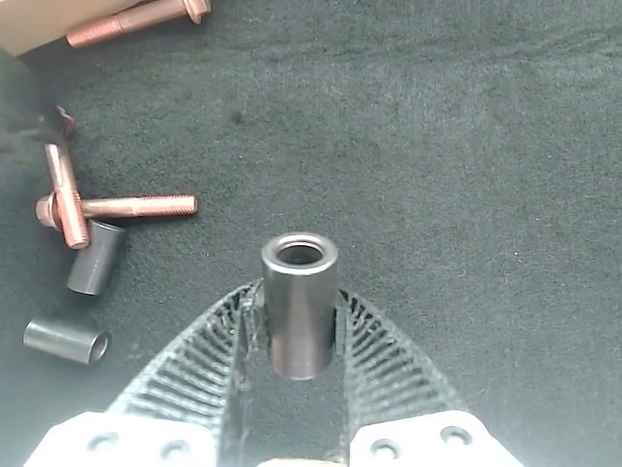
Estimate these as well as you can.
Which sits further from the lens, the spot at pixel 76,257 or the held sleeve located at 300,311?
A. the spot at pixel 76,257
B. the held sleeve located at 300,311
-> A. the spot at pixel 76,257
